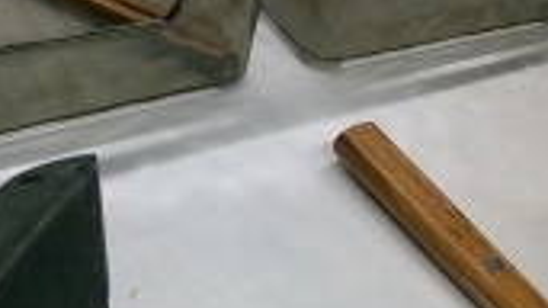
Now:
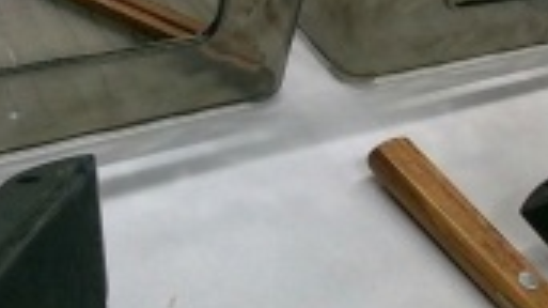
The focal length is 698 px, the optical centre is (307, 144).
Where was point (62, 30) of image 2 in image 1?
[20, 15]
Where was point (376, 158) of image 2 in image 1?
[342, 144]
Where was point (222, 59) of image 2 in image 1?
[185, 43]
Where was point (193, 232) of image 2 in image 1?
[156, 221]
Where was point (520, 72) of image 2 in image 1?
[489, 54]
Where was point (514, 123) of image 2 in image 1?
[482, 106]
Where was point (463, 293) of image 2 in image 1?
[430, 278]
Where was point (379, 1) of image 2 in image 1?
out of view
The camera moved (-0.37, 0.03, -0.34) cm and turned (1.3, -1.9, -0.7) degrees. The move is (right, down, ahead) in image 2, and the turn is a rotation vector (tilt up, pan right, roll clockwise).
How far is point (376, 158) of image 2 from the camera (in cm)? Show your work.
Same point in image 1: (342, 144)
Lens distortion: small
Without the rotation = (342, 144) rotated by (-1.3, 1.9, 0.7) degrees = (365, 160)
Parallax in x = 365 - 376 = -11 px
Pixels from centre = 365 - 307 = 58 px
Depth = (focal length * move right - pixels from centre * move ahead) / parallax = (698 * (-0.37) - 58 * (-0.34)) / (-11) = (-258.26 - (-19.72)) / (-11) = -238.54 / (-11) = 21.7 cm
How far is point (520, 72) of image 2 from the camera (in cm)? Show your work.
Same point in image 1: (489, 54)
Lens distortion: small
Without the rotation = (489, 54) rotated by (-1.3, 1.9, 0.7) degrees = (514, 72)
Parallax in x = 514 - 520 = -6 px, too small to triangulate
Depth by eye: about 30.0 cm
